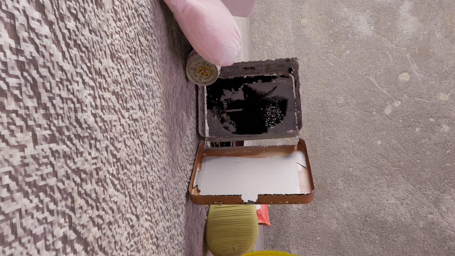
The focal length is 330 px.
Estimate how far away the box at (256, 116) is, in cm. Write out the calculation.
Edge pixels: (251, 61), (251, 204)
Physical size ~ 23.7 cm
Size in pixels = 204 - 61 = 143 px
Distance = focal length * physical size / size in pixels = 330 * 23.7 / 143 = 54.7 cm
